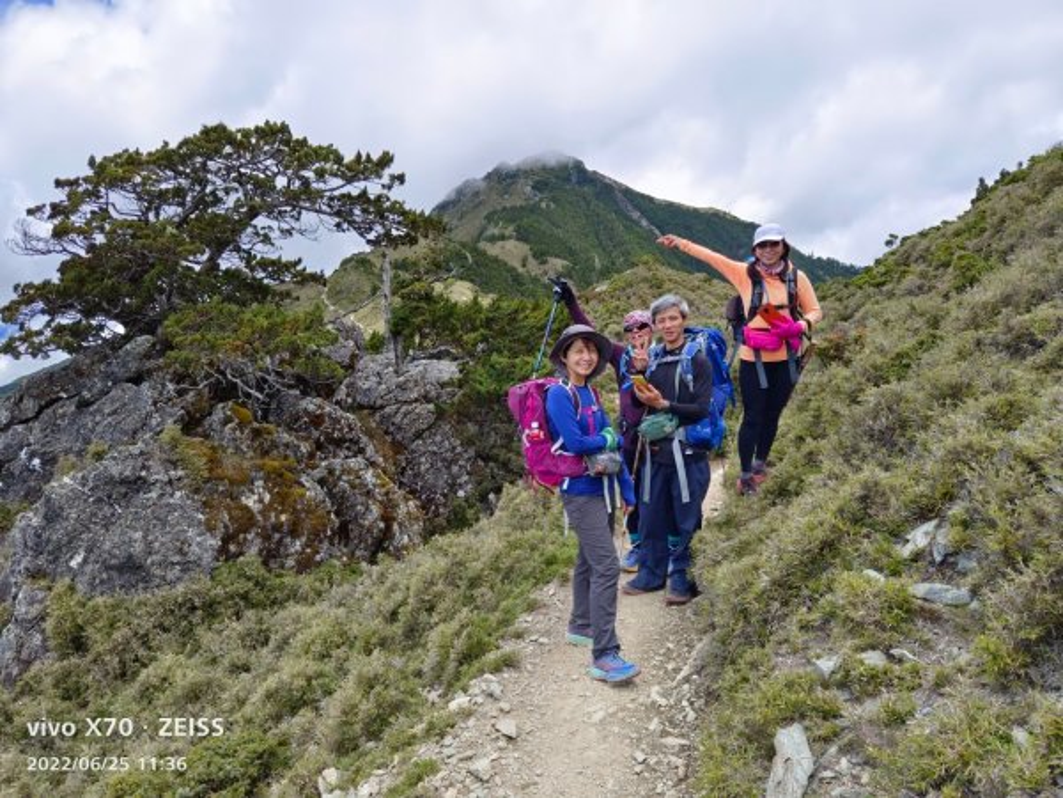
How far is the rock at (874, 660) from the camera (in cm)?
397.5
